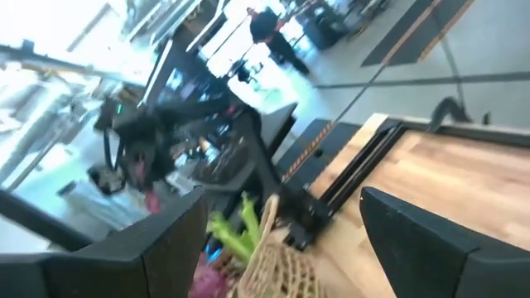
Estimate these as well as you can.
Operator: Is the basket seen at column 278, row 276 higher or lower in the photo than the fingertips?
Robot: lower
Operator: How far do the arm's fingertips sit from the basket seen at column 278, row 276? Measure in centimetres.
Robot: roughly 40.6 cm
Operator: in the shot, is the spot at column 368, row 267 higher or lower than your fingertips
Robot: lower
